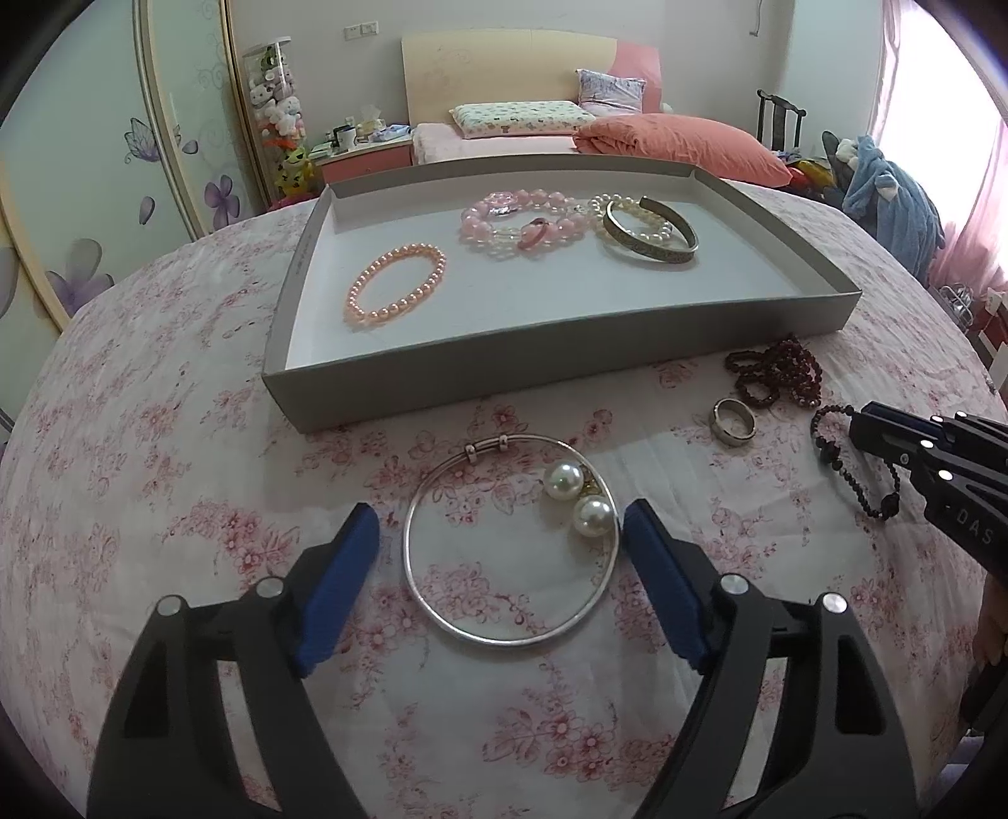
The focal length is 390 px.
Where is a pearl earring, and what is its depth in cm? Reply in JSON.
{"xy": [568, 482], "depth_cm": 12.3}
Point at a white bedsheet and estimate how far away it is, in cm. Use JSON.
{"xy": [435, 140], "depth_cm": 136.7}
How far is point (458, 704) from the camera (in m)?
0.085
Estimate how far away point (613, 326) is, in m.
0.132
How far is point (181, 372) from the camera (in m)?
0.165
